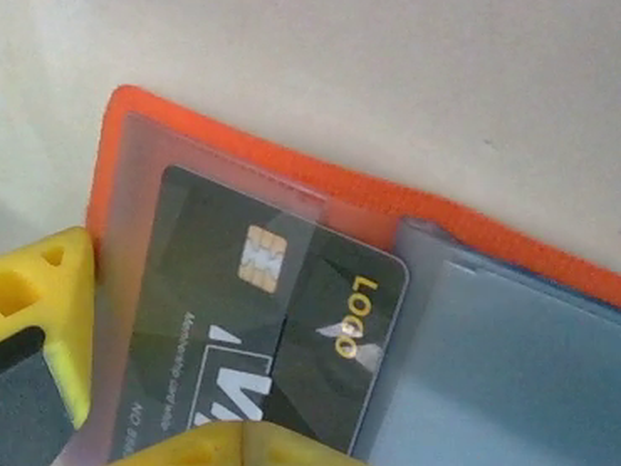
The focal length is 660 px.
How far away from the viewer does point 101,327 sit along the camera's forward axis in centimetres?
15.7

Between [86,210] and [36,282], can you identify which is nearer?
[36,282]

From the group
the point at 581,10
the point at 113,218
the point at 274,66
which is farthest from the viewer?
the point at 113,218

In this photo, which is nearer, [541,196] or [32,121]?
[541,196]

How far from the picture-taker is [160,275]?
0.477ft

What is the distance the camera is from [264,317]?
13.6cm

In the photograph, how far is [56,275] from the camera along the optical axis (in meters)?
0.13

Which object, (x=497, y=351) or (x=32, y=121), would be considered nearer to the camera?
(x=497, y=351)

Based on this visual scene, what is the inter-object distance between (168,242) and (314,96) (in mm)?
46

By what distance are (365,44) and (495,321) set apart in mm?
53

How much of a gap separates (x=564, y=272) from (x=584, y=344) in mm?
12

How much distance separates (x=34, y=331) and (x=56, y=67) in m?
0.07

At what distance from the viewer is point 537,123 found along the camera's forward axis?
10.8 cm

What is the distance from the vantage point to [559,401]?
113mm

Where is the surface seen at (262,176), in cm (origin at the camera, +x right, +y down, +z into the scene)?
(-1.0, -1.1, 13.0)

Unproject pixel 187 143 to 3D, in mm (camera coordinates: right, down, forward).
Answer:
(-26, -19, 136)

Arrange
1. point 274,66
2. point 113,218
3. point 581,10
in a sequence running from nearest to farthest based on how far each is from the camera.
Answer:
point 581,10, point 274,66, point 113,218

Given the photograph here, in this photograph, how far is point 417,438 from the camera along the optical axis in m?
0.13

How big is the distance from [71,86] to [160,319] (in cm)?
5.8

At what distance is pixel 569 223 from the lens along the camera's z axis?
10.9cm

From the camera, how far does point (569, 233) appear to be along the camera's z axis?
0.11 m

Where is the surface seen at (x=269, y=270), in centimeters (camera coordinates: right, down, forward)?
(-0.9, 0.8, 13.3)
